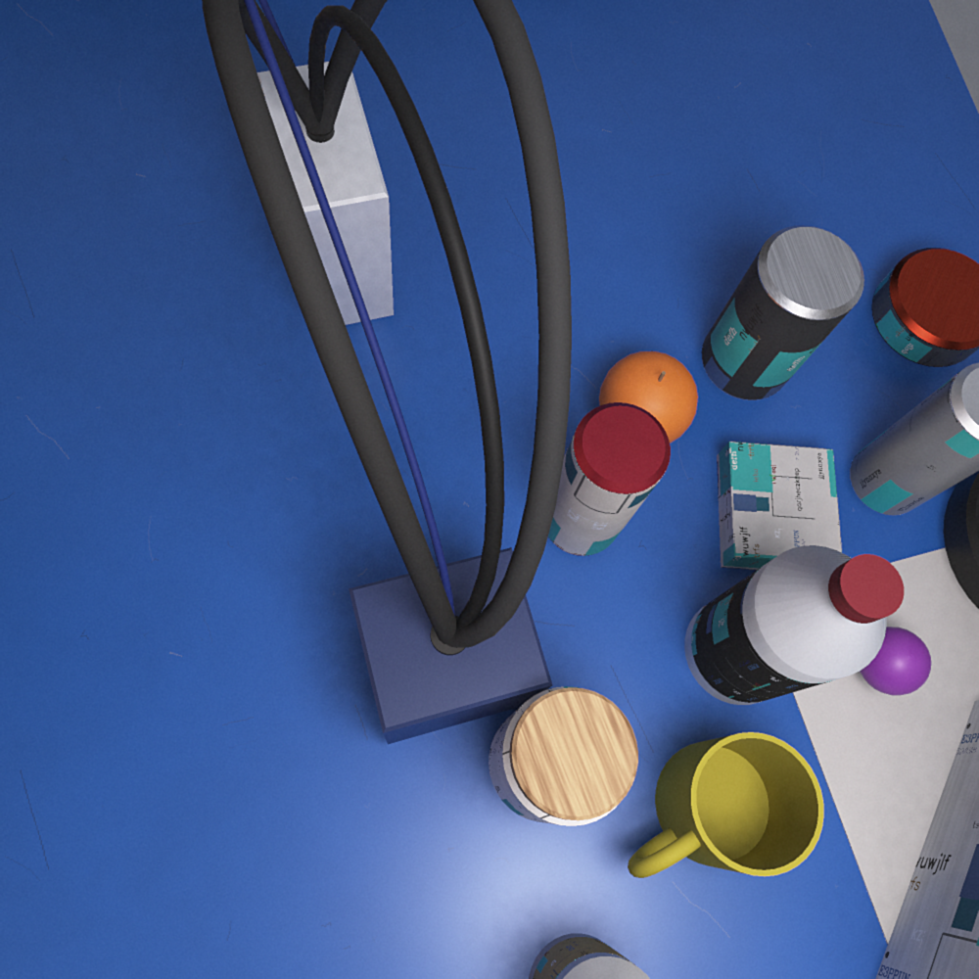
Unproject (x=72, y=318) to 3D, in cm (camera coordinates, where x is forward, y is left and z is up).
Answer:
(62.5, 29.0, 11.9)

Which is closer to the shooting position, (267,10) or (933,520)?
(267,10)

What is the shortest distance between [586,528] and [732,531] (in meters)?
0.110

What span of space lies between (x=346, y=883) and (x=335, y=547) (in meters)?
0.202

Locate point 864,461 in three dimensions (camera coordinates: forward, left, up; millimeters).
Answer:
(607, -254, 19)

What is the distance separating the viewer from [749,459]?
59.9 centimetres

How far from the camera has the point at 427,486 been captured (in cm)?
60.5

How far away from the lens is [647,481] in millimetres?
474

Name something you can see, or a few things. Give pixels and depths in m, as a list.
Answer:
- bottle (793, 625): 0.443 m

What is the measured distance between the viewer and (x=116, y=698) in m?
0.544

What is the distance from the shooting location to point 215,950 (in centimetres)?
50.4

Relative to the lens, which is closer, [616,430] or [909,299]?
[616,430]

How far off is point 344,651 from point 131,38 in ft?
1.694

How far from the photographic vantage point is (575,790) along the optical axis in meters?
0.435

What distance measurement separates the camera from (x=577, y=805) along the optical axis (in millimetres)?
433

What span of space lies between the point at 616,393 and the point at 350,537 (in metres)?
0.197

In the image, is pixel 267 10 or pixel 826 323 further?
pixel 826 323

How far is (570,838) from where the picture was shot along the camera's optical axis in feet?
1.765
